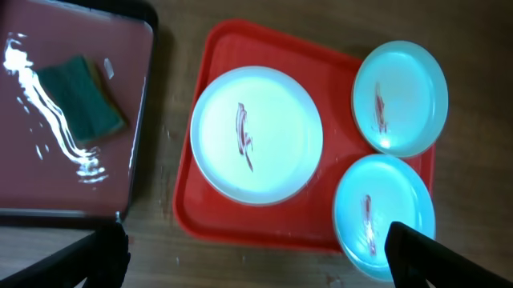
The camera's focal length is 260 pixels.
Operator: In a selfie-style mirrored version of this photo, is the sponge on the left side?
Robot: No
Operator: Sorting detections by x descending, would the sponge come before or after an object sitting exactly at the image centre?
Robot: After
